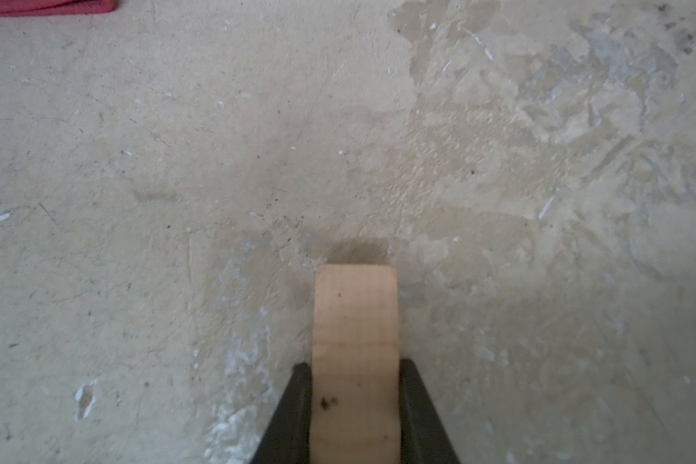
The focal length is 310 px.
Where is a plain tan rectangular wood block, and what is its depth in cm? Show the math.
Pixel: (356, 423)
Edge pixels: (312, 374), (397, 374)
Apparent size = 397 − 312 = 85 px
Physical size ≈ 2.4 cm
Distance from the camera = focal length × physical size ÷ apparent size = 310 × 2.4 ÷ 85 = 8.8 cm
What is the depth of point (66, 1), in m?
0.130
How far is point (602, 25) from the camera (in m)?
0.134
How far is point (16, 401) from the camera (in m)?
0.099
